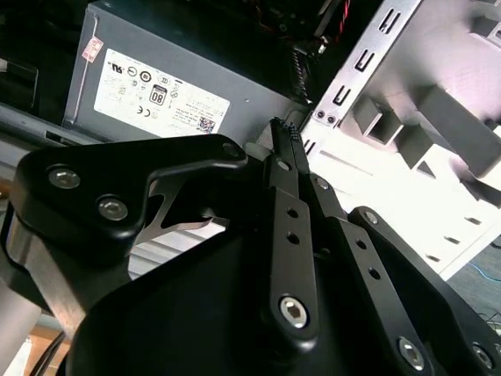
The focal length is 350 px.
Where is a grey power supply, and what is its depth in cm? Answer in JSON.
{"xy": [166, 68], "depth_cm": 20.5}
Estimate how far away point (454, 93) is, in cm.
36.3
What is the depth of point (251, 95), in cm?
21.2
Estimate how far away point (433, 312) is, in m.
0.087
